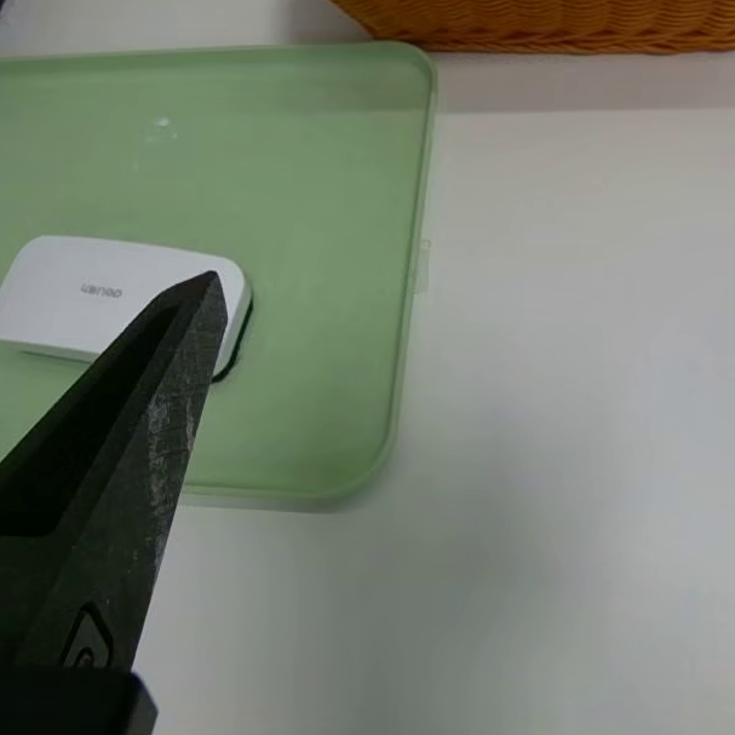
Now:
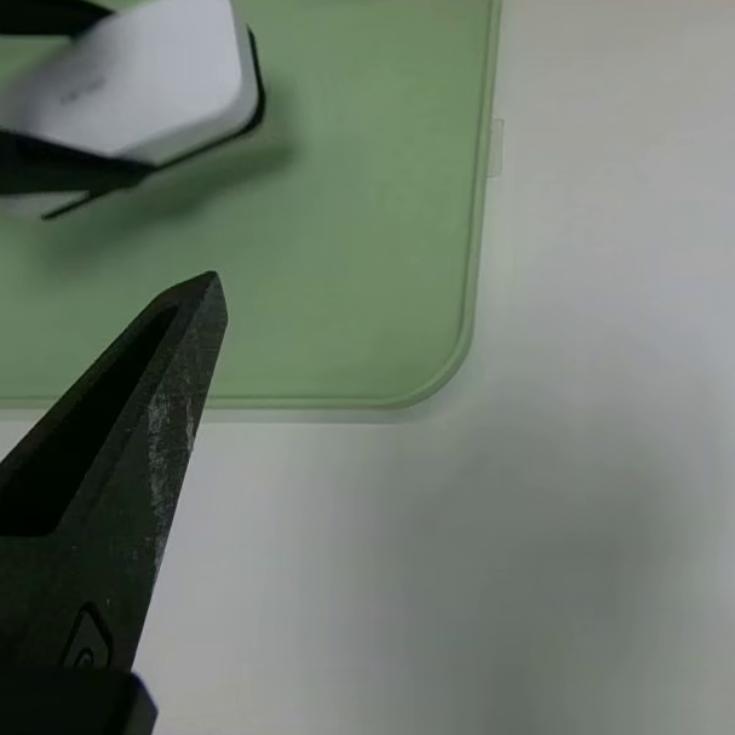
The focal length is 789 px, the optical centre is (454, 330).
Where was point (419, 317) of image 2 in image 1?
[349, 418]
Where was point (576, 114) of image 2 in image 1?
[494, 243]
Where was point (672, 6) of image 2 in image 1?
[578, 156]
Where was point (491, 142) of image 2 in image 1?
[418, 261]
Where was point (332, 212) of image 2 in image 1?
[271, 312]
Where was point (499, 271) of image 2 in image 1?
[422, 381]
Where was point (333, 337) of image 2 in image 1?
[269, 430]
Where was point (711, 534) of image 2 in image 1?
[593, 622]
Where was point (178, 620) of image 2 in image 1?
hidden
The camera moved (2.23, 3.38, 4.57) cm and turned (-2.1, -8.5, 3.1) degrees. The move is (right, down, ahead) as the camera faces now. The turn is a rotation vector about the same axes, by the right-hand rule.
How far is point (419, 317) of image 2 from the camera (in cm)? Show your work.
In image 1: (349, 418)
Lens distortion: small
Without the rotation = (349, 418) rotated by (2.1, 8.5, -3.1) degrees = (471, 391)
Disparity in y = 391 - 317 = 74 px
Pixels from centre = 391 - 330 = 61 px
Depth = (focal length * move down - pixels from centre * move ahead) / disparity = (789 * 3.38 - 61 * 4.57) / 74 = (2666.82 - 278.77) / 74 = 2388.05 / 74 = 32.3 cm
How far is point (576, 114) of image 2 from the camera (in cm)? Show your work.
In image 1: (494, 243)
Lens distortion: small
Without the rotation = (494, 243) rotated by (2.1, 8.5, -3.1) degrees = (608, 206)
Disparity in y = 206 - 114 = 92 px
Pixels from centre = 206 - 330 = -124 px
Depth = (focal length * move down - pixels from centre * move ahead) / disparity = (789 * 3.38 - (-124) * 4.57) / 92 = (2666.82 - (-566.68)) / 92 = 3233.5 / 92 = 35.1 cm
